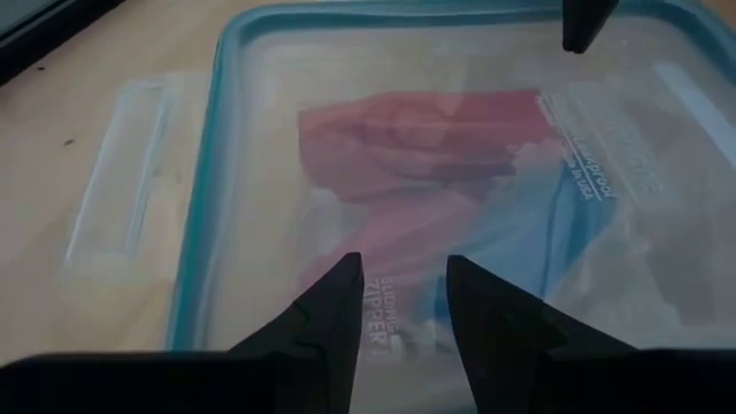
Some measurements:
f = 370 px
<question>How far should the end effector advance along its axis to be level with the teal-rimmed lid near x=214, y=173?</question>
<answer>92 millimeters</answer>
<question>how much to move the arm left or right and up or down so it lines up with the teal-rimmed lid near x=214, y=173</question>
<answer>92 millimeters to the left, 7 millimeters up</answer>
